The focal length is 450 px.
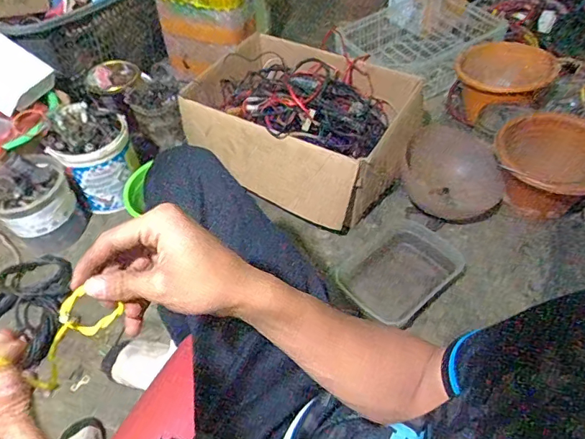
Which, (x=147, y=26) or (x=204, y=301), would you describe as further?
(x=147, y=26)

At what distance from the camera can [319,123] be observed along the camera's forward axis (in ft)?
3.284

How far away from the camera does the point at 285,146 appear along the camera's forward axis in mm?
939

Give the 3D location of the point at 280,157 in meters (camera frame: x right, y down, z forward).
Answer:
(-0.024, -0.132, 0.954)

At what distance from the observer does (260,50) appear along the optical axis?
3.966 feet

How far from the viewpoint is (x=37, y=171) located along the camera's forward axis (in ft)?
3.329

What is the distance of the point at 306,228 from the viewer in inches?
40.97

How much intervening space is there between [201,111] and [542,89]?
0.814m

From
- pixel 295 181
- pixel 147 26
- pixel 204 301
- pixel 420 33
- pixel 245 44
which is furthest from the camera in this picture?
pixel 420 33

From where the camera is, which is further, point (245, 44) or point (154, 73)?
point (154, 73)

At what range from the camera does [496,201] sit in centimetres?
107.1

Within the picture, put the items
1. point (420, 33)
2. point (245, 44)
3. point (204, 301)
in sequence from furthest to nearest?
1. point (420, 33)
2. point (245, 44)
3. point (204, 301)

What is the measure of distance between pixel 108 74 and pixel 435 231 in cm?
95.5

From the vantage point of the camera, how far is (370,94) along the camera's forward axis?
112.9cm

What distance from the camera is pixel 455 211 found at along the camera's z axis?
1042mm

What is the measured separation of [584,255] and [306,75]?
727 millimetres

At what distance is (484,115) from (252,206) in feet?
2.049

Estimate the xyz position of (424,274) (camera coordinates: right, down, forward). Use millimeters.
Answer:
(281, 117, 956)

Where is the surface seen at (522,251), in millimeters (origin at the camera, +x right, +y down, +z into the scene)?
(506, 70, 985)

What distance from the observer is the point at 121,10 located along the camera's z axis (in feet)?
4.168

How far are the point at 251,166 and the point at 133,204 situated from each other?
285 millimetres

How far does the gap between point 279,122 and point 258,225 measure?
24.0cm

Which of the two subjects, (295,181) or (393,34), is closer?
(295,181)
